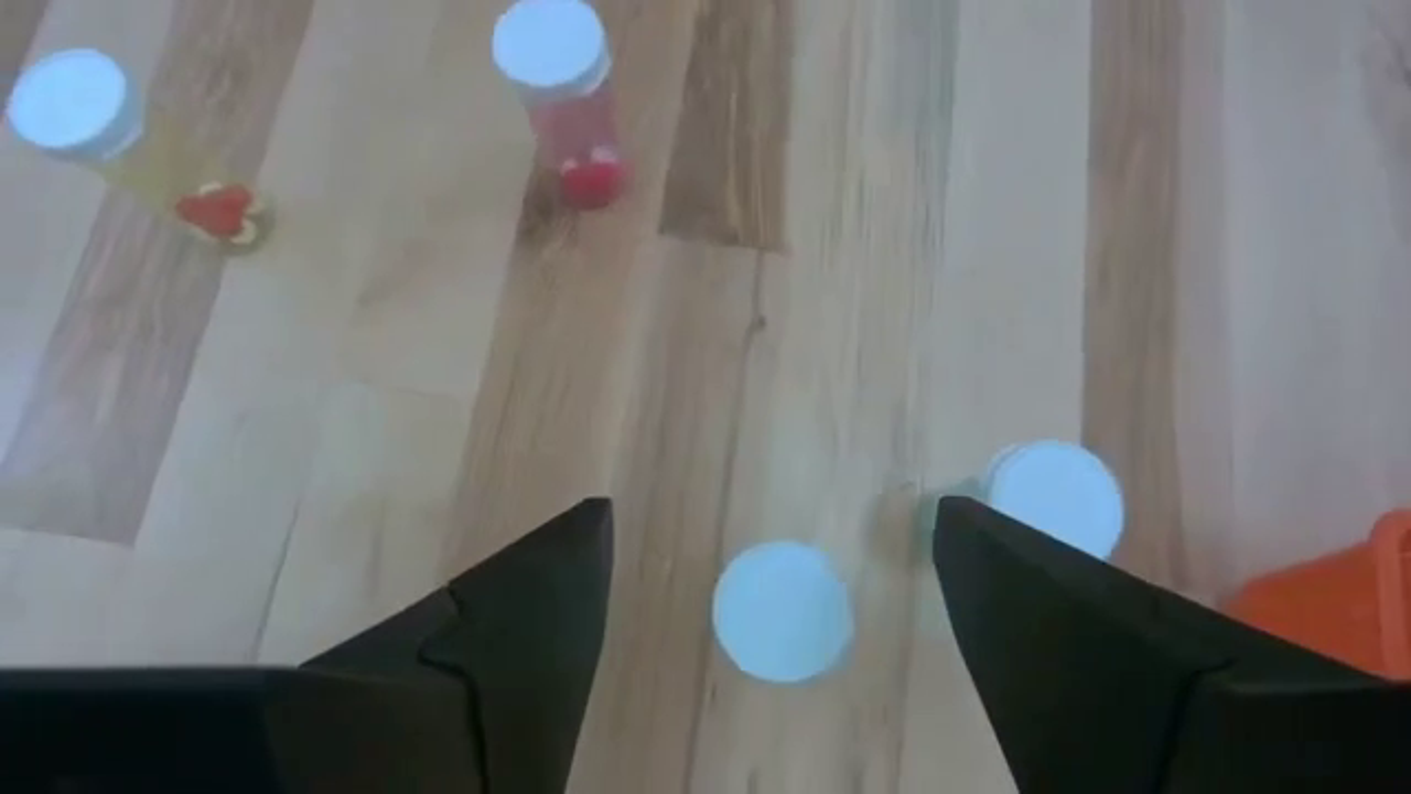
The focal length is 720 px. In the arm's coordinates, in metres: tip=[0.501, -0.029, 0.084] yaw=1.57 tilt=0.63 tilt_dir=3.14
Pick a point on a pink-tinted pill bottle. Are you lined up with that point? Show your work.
Pink-tinted pill bottle: pixel (552, 36)
Where the gripper would land, going straight down: (759, 539)
Gap right in the picture ≈ -0.048 m
Gap up in the picture ≈ 0.115 m
Picture right, in the arm's axes = (cos(yaw), sin(yaw)) = (cos(1.57), sin(1.57)) = (0.001, 1.000)
Picture up, in the arm's axes = (-sin(yaw), cos(yaw)) = (-1.000, 0.001)
Move = gap right × picture right + gap up × picture up = -0.048 × (0.001, 1.000) + 0.115 × (-1.000, 0.001) = (-0.115, -0.048) m
New position = tip + move = (0.501, -0.029) + (-0.115, -0.048) = (0.386, -0.077) m
Distance to move = √((-0.115)² + (-0.048)²) = 0.125 m
Lined up (within 0.02 m)? 0.125 ≥ 0.02, so no
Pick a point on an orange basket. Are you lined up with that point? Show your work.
Orange basket: pixel (1330, 603)
Where the gripper would land, going straight down: (759, 539)
Gap right in the picture ≈ 0.127 m
Gap up in the picture ≈ -0.012 m
Picture right, in the arm's axes = (cos(yaw), sin(yaw)) = (cos(1.57), sin(1.57)) = (0.001, 1.000)
Picture up, in the arm's axes = (-sin(yaw), cos(yaw)) = (-1.000, 0.001)
Move = gap right × picture right + gap up × picture up = 0.127 × (0.001, 1.000) + (-0.012) × (-1.000, 0.001) = (0.012, 0.127) m
New position = tip + move = (0.501, -0.029) + (0.012, 0.127) = (0.513, 0.098) m
Distance to move = √(0.012² + 0.127²) = 0.128 m
Lined up (within 0.02 m)? 0.128 ≥ 0.02, so no
